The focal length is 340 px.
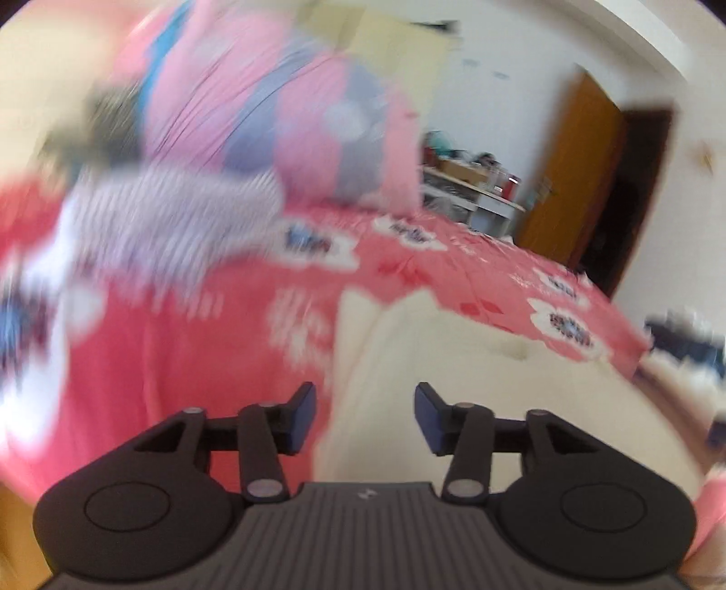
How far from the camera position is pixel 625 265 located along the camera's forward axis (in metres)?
1.910

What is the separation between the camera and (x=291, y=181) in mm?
796

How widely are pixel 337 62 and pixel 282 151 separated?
1.048 feet

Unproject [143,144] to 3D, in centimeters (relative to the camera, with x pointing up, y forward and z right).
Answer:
(36.1, 55.1, -47.5)

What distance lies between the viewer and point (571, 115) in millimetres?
1897

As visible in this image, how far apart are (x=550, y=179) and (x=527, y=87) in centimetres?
85.3

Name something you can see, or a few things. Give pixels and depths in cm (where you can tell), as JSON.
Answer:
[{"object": "white cloth", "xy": [476, 363]}, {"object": "bed", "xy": [454, 267], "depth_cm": 77.8}]

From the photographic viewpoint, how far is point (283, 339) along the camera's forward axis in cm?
33.0

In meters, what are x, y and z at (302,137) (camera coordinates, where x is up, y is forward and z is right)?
(0.416, 0.727, -0.149)

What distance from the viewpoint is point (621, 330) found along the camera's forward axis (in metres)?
0.865

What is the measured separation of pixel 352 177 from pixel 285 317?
0.605m

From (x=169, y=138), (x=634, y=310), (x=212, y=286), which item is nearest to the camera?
(x=212, y=286)

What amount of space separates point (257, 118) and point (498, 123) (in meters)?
2.331

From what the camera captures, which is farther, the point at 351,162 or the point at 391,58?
the point at 391,58

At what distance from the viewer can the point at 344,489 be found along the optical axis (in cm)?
6.0

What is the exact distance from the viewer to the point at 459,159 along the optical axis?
7.519 feet

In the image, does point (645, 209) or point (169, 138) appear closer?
point (169, 138)

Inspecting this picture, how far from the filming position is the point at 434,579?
0.039 meters
